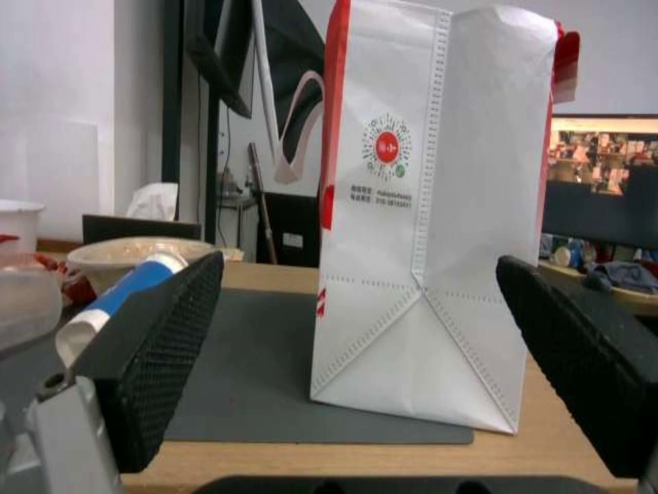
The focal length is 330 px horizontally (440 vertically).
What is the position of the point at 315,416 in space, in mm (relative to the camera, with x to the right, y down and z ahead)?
(-13, 108, 291)

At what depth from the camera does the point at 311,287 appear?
683mm

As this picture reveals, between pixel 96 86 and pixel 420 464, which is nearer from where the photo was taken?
pixel 420 464

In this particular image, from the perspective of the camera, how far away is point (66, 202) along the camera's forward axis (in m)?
0.759

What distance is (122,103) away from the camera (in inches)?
31.89

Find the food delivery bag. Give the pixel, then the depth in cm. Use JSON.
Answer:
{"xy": [432, 239], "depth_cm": 29.2}

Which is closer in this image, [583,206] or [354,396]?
[354,396]

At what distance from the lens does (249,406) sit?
0.976 ft

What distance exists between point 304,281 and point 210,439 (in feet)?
1.564

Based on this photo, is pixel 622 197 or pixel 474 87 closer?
pixel 474 87

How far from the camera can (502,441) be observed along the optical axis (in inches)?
10.97

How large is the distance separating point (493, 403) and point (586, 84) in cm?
320.2

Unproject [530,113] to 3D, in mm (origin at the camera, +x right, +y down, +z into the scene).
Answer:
(159, -83, 262)

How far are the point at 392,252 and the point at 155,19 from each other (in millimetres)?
982

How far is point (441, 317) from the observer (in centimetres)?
29.5

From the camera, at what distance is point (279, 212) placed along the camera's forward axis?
112.23 inches

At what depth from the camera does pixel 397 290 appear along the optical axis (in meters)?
0.297

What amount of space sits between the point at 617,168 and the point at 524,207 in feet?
4.252
